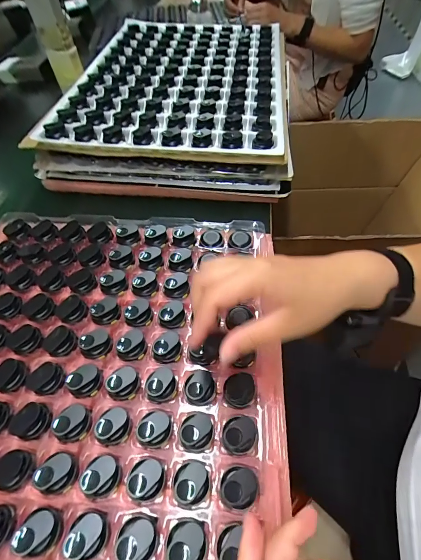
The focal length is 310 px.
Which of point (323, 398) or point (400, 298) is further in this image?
point (323, 398)

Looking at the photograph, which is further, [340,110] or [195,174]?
[340,110]

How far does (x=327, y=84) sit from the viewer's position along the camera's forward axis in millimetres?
1002

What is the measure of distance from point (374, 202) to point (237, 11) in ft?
2.274

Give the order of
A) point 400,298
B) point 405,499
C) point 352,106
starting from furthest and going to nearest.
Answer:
point 352,106 → point 405,499 → point 400,298

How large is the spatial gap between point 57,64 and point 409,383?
2.478ft

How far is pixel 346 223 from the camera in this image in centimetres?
106.9

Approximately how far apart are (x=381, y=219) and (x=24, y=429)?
0.942m

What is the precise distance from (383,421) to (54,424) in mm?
372

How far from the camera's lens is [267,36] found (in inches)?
24.47

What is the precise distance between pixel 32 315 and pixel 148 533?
9.15 inches

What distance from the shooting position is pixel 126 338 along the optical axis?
30.5 centimetres

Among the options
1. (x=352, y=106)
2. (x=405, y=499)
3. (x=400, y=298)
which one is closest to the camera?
(x=400, y=298)

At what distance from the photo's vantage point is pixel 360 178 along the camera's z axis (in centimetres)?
94.8

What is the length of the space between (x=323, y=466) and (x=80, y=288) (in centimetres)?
37.2

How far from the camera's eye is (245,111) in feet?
1.604

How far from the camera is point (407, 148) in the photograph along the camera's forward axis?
0.859 m

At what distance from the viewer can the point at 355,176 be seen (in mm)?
943

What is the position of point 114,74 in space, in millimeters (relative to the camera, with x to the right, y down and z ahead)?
(-171, -366, 552)

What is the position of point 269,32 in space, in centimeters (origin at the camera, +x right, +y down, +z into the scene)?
(12.1, -50.9, 63.6)

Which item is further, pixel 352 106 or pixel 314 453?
pixel 352 106

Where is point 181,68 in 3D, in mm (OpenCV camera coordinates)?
(-53, -389, 569)

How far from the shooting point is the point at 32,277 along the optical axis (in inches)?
14.18
